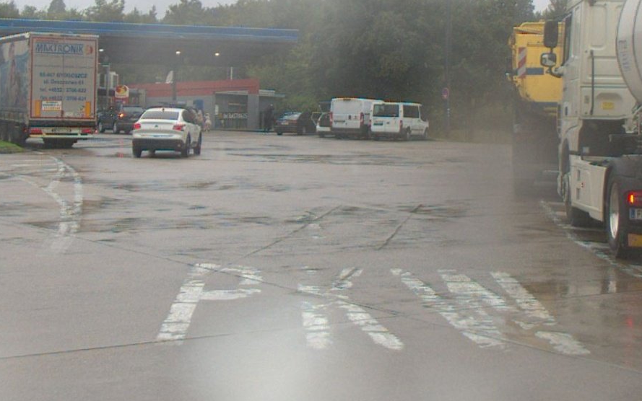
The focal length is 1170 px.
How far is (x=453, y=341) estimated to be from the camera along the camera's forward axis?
780cm

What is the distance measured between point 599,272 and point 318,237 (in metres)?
3.21

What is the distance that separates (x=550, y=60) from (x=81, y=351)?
15.6 m

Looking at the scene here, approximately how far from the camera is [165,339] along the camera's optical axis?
7632 mm

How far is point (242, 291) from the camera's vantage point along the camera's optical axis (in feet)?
31.6

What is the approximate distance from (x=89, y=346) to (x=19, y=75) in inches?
1387

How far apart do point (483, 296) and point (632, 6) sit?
5310 mm

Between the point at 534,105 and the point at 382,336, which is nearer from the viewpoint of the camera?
the point at 382,336

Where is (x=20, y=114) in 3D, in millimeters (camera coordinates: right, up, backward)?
(-10724, 2909, -41106)

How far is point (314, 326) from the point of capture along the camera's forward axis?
8286 mm

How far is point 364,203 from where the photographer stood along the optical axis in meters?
19.0

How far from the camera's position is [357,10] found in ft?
242

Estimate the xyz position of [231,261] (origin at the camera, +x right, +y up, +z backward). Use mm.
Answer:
(-891, -578, -11659)

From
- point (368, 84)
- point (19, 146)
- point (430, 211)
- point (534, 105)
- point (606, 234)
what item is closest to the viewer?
point (606, 234)

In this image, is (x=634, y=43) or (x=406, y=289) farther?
(x=634, y=43)

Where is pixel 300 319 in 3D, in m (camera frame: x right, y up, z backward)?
(-0.15, -0.82, -8.58)

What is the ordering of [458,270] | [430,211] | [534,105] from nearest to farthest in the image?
[458,270] → [430,211] → [534,105]

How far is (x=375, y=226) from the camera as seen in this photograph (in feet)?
50.6

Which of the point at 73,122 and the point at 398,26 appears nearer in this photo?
the point at 73,122

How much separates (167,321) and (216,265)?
3006 millimetres

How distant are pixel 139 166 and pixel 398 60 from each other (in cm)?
3068

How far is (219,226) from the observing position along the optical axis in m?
14.8

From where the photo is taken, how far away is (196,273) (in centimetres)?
1043
